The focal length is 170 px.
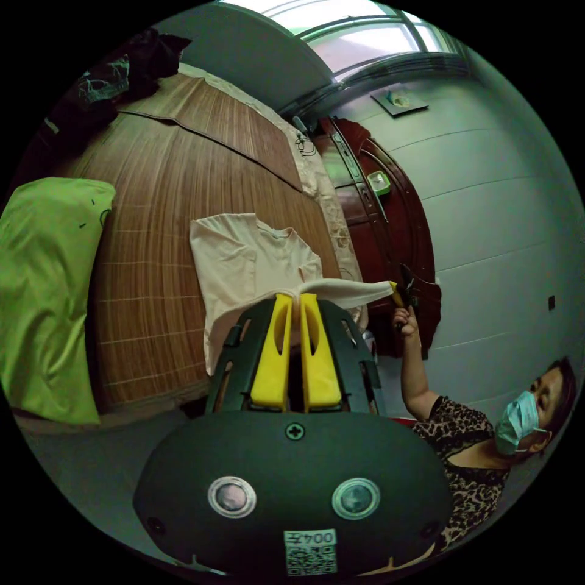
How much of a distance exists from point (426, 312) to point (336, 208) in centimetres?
179.9

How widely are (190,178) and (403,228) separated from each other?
2446mm

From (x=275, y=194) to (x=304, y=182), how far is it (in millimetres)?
780

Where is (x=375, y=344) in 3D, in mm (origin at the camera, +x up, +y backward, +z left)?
(-603, -2041, -1058)

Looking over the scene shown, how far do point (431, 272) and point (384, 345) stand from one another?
1.160 meters

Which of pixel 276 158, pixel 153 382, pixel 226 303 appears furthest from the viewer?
pixel 276 158

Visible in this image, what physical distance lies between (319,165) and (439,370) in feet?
11.447

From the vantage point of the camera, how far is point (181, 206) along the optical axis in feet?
1.963

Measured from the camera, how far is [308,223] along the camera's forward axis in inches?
60.14

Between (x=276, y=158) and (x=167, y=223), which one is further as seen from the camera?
(x=276, y=158)

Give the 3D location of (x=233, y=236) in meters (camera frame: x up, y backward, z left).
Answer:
(0.312, -0.802, 0.306)

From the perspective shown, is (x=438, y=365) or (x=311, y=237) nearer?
(x=311, y=237)

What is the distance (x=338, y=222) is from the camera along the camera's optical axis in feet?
6.464

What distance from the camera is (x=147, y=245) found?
0.469 meters

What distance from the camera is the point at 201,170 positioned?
69.5 cm

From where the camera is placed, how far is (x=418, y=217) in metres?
1.825

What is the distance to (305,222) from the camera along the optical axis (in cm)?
148.6

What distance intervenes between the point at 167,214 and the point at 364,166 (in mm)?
2886

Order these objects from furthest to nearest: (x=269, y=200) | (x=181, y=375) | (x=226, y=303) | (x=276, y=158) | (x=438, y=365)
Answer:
(x=438, y=365) → (x=276, y=158) → (x=269, y=200) → (x=226, y=303) → (x=181, y=375)

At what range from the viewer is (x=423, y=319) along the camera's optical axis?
6.076 ft

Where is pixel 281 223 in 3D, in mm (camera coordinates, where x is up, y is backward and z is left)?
(539, -1169, 90)

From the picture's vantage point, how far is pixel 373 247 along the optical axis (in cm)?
196.9
